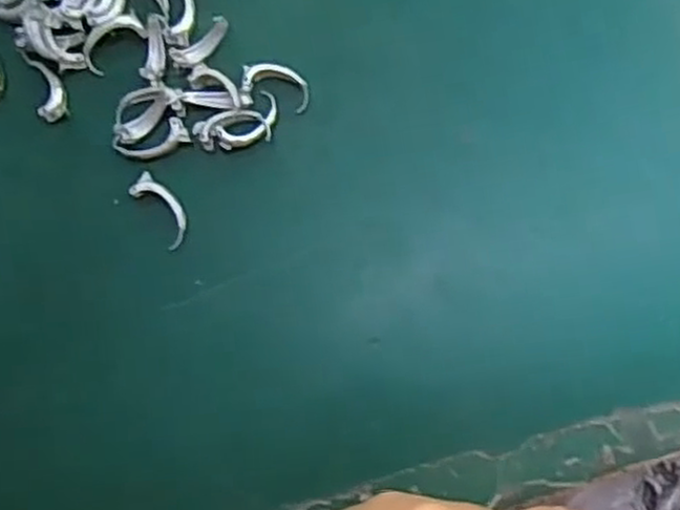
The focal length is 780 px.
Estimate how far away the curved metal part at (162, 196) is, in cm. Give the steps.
Opposite edges: (137, 176), (185, 240)
True size ~ 2.4 cm
Apparent size = sqrt((185 - 137)**2 + (240 - 176)**2) = 80 px
Depth = focal length * true size / apparent size = 780 * 2.4 / 80 = 23.4 cm
